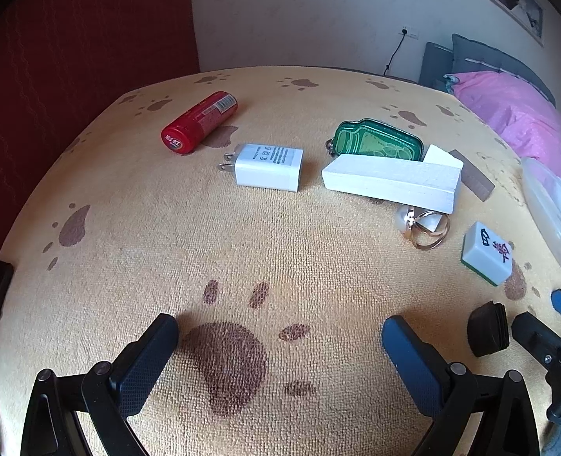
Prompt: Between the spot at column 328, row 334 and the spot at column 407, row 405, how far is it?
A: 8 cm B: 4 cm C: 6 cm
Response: C: 6 cm

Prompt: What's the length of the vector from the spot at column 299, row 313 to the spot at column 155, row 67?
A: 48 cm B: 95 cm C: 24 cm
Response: B: 95 cm

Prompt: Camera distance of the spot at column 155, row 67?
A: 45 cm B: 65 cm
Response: B: 65 cm

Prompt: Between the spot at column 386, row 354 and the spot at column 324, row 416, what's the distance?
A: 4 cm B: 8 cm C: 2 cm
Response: A: 4 cm

